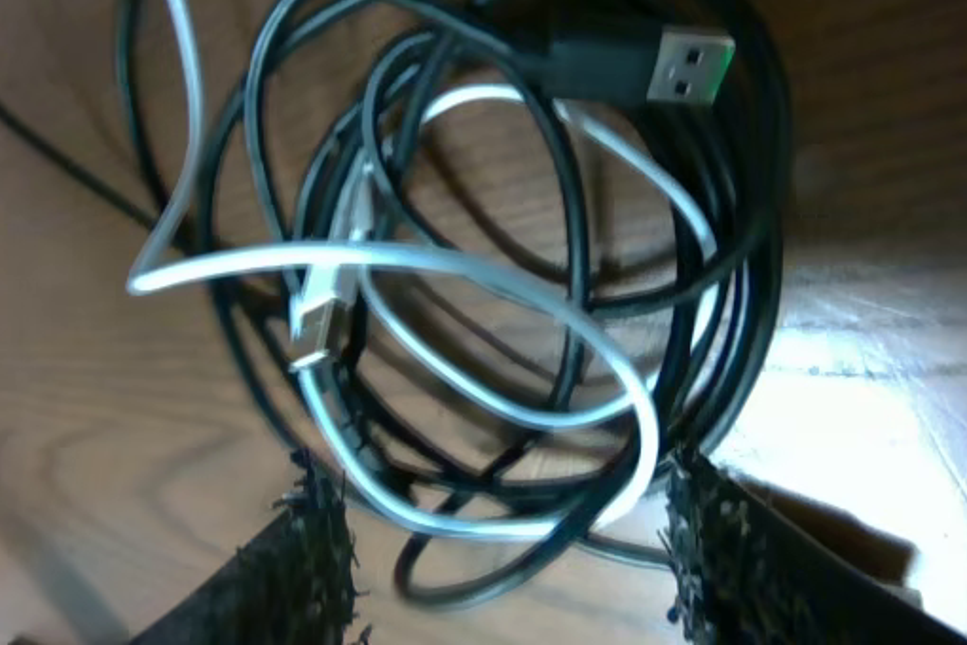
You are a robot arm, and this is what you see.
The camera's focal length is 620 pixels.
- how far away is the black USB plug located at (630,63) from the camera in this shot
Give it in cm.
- 10.2 cm
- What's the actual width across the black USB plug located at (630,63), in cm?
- 1.3 cm
